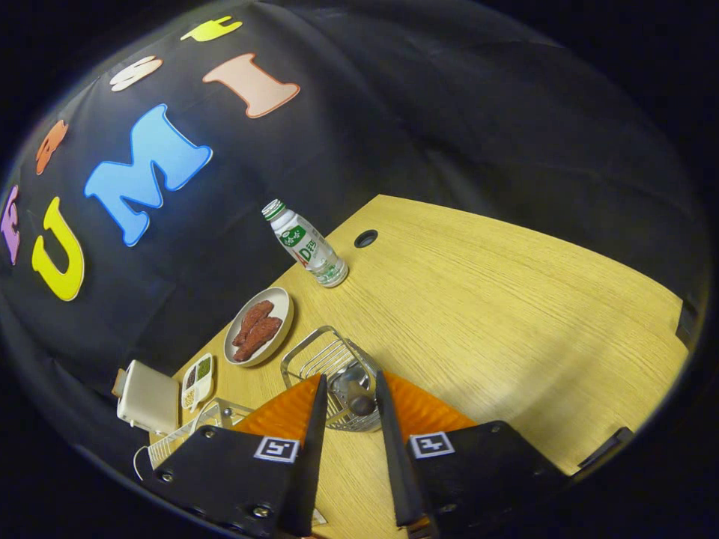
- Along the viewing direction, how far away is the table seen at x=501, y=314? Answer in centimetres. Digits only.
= 22.5
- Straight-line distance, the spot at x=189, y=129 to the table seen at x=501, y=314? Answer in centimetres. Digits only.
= 75.5
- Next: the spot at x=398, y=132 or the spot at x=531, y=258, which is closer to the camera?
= spot at x=531, y=258
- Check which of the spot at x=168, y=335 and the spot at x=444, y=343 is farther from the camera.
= spot at x=168, y=335
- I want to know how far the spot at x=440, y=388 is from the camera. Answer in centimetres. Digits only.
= 20.4
